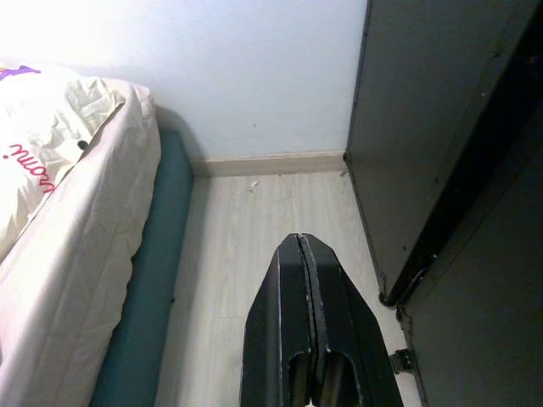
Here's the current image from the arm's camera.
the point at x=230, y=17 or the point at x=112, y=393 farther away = The point at x=230, y=17.
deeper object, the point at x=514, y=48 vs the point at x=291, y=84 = The point at x=291, y=84.
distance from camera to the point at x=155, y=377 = 75.6 cm.
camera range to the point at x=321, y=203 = 106.0 cm.
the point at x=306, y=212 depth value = 104.3 cm.
